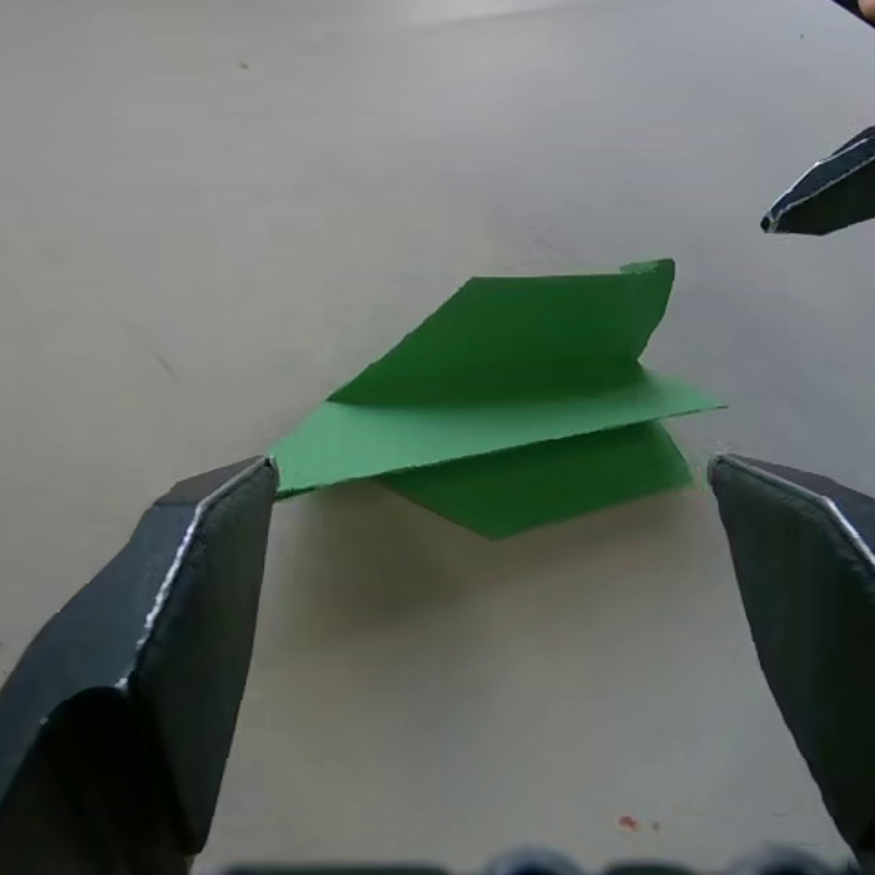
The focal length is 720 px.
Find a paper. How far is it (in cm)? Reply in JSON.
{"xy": [505, 414], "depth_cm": 19.0}
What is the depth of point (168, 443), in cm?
17.4
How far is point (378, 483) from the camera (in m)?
0.190
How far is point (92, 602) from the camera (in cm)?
6.4
